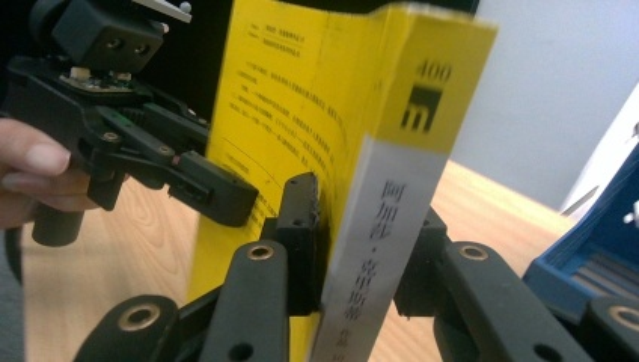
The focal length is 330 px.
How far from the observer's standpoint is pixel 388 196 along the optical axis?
6.4cm

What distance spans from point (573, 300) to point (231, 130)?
0.237 metres

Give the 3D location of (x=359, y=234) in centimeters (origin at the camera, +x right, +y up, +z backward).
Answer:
(0.8, -1.1, -6.7)

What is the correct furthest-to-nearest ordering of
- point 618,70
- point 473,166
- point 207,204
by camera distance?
point 473,166 > point 618,70 > point 207,204

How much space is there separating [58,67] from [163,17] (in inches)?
2.54

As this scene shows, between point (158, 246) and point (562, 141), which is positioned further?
point (562, 141)

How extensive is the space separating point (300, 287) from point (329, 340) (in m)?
0.015

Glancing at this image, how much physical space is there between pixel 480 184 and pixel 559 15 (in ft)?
4.800

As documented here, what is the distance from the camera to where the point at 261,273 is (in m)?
0.062

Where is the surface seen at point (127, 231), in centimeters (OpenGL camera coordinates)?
(-18.7, -5.0, -31.9)

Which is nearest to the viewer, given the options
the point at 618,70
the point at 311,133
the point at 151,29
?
the point at 311,133

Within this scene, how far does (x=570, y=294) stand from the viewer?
0.689 feet

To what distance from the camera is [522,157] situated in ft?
5.576

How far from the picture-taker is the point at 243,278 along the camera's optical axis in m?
0.061

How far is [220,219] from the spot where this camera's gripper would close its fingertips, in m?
0.071

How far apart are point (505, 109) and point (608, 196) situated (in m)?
1.602

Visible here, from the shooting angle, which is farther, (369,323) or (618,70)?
(618,70)

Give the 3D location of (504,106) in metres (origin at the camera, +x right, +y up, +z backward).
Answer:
(0.982, 0.393, -1.727)

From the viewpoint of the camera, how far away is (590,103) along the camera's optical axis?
1441mm

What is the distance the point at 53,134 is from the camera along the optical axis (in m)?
0.153

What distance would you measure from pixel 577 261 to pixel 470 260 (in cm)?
39.9

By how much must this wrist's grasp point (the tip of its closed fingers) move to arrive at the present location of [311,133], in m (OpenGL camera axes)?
(-0.012, 0.024, -0.010)

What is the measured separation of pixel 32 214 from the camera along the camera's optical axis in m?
0.206

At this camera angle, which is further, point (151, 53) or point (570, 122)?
point (570, 122)

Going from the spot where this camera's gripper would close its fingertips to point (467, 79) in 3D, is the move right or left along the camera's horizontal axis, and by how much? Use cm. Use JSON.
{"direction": "right", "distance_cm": 1.7}

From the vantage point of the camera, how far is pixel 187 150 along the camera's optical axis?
20.1 centimetres

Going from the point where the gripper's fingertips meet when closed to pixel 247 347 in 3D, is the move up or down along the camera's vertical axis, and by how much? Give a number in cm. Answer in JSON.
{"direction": "down", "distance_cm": 1.8}
